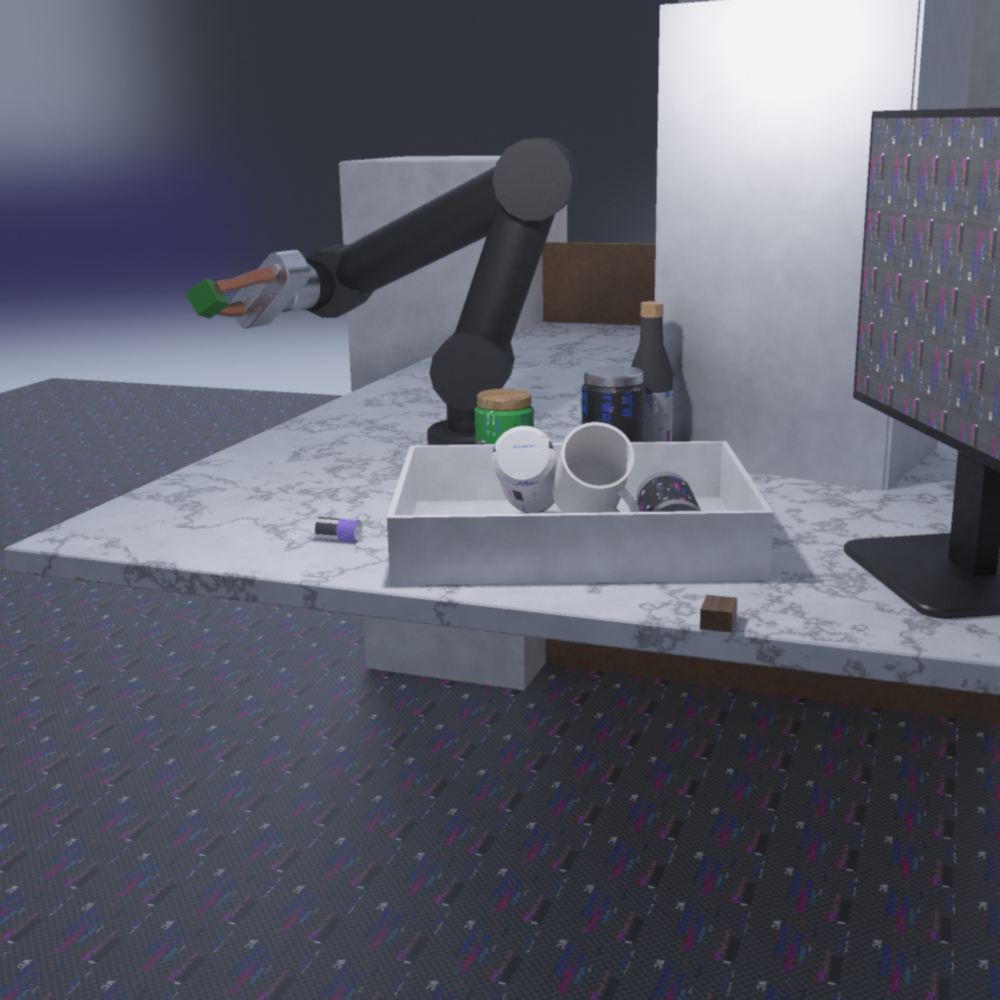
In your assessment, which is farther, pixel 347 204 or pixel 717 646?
pixel 347 204

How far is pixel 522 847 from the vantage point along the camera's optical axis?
96.80 inches

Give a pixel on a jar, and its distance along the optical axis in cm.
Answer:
[526,468], 136.3 cm

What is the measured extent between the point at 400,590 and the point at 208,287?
735mm

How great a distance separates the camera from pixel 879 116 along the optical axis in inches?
55.60

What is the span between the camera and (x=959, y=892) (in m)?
2.291

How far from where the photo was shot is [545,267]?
2.986m

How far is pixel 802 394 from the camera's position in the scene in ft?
5.382

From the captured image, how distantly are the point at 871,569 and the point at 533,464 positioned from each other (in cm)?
37.5

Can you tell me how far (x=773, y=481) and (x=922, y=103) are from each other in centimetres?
50.2

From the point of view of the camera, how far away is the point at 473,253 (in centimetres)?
285.5

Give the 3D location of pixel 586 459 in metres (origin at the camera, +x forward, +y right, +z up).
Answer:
(1.411, 0.098, 0.046)

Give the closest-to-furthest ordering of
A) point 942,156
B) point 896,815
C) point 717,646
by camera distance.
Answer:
point 717,646
point 942,156
point 896,815

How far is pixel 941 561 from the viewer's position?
4.347 feet

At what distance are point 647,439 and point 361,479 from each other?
0.394 metres

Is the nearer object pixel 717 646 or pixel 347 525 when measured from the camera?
pixel 717 646

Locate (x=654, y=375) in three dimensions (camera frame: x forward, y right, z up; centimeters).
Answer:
(166.0, 20.6, 16.6)

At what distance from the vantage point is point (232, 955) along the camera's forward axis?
2154 mm

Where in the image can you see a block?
[718,613]
